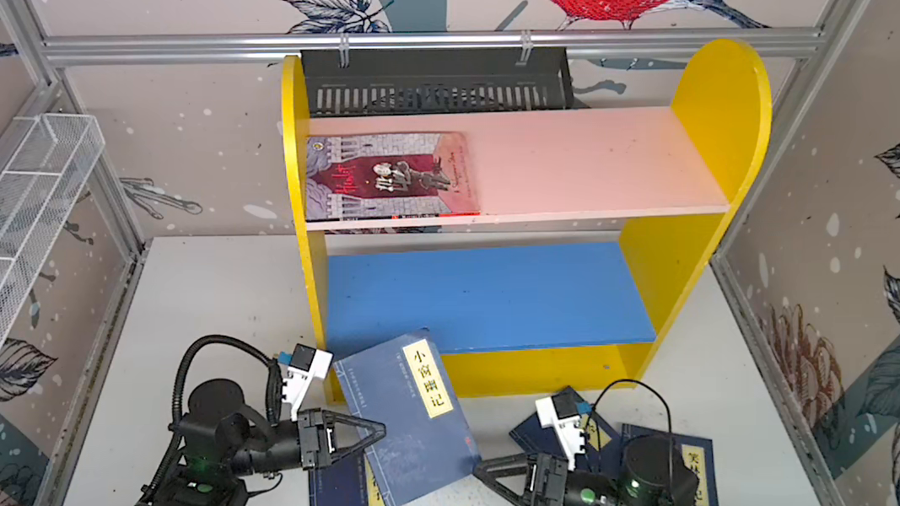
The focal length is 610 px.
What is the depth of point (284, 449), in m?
0.684
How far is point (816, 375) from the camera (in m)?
0.981
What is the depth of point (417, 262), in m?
0.998
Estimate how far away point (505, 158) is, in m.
0.756
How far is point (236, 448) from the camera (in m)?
0.660
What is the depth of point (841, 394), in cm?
92.8
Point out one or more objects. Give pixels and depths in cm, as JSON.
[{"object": "red illustrated book", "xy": [349, 177], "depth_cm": 71.7}, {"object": "white wire mesh basket", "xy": [21, 201], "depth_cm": 85.4}]
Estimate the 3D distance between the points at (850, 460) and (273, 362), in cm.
86.1
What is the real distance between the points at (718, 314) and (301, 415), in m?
0.832
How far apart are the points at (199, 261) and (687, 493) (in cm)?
94.6
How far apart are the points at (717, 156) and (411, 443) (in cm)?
51.9
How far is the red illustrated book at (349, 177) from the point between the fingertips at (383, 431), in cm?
30.4
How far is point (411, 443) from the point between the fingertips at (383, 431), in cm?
3.6
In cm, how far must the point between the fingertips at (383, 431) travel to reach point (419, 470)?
6.2
